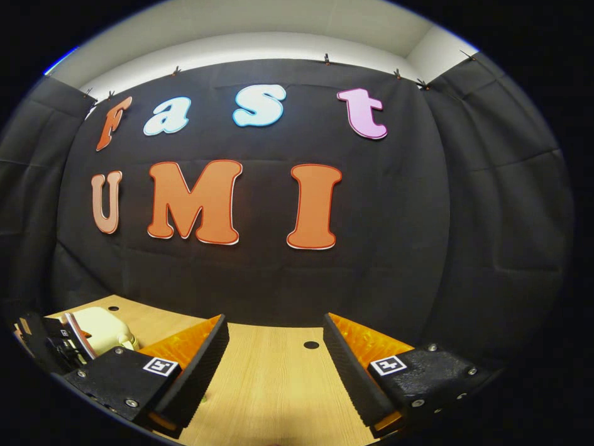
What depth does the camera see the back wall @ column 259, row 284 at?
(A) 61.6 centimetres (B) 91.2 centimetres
(A) 61.6 centimetres
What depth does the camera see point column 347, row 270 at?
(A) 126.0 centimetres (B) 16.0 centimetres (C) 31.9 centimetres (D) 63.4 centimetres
(D) 63.4 centimetres
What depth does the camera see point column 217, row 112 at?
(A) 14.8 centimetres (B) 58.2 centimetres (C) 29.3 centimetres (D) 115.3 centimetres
(B) 58.2 centimetres
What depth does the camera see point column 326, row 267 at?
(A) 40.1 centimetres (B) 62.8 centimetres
(B) 62.8 centimetres
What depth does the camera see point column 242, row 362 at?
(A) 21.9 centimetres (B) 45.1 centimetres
(B) 45.1 centimetres
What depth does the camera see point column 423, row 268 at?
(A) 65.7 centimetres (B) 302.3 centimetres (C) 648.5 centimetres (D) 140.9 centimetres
(A) 65.7 centimetres
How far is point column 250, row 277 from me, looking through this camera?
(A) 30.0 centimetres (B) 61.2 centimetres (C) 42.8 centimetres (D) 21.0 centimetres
(B) 61.2 centimetres
